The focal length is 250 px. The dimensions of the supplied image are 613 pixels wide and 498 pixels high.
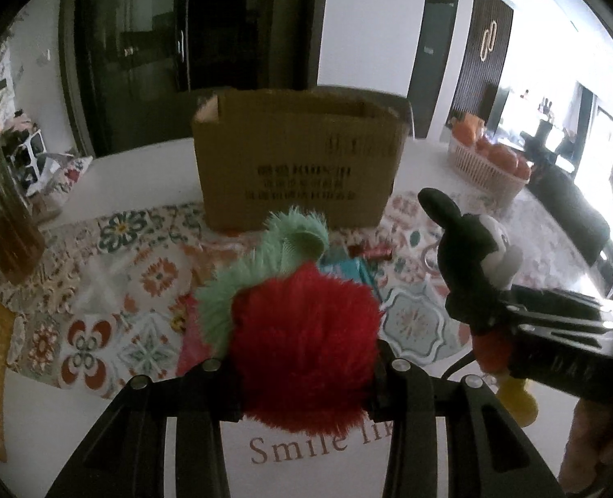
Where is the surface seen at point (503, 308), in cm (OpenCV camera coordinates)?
(9.5, 2.8, 9.1)

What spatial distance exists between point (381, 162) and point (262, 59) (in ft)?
4.698

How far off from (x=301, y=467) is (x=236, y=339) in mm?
162

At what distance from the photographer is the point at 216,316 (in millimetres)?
81

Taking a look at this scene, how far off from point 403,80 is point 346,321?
167.1 cm

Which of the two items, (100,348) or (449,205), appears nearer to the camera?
(449,205)

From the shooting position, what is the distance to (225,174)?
254 millimetres

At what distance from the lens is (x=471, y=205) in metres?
0.428

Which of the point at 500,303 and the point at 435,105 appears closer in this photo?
the point at 500,303

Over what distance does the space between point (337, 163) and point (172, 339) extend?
0.251 meters

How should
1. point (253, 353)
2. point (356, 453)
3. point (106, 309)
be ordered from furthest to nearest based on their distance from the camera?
point (106, 309), point (356, 453), point (253, 353)

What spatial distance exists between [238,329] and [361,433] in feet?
0.564

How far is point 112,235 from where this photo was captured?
0.298m

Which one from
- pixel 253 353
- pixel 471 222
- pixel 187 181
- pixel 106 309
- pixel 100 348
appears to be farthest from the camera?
pixel 187 181

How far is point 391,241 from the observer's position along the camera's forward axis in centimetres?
33.0

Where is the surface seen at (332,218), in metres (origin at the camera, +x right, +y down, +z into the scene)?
(0.034, -0.040, 0.320)

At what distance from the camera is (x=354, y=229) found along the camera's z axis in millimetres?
341

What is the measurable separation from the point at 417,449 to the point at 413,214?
15.10 inches

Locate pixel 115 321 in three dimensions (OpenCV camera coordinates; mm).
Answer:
(-212, 80, 211)

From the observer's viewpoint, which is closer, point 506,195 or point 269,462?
point 269,462

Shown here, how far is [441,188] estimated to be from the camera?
1.498ft

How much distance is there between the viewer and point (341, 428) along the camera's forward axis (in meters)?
0.067

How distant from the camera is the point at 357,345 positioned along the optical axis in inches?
3.01
